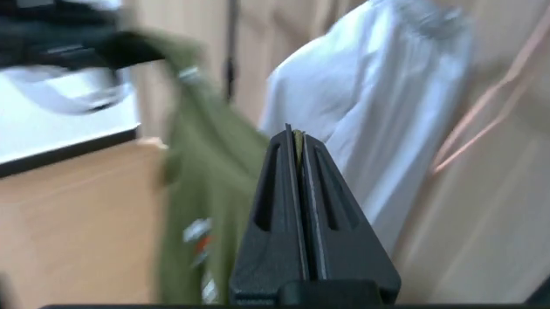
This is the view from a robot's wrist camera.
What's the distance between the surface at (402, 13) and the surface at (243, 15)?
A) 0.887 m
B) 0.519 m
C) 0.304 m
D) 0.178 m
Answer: B
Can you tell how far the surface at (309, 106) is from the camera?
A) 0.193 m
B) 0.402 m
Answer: B
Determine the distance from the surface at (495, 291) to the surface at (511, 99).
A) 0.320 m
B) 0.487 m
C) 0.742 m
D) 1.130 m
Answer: B
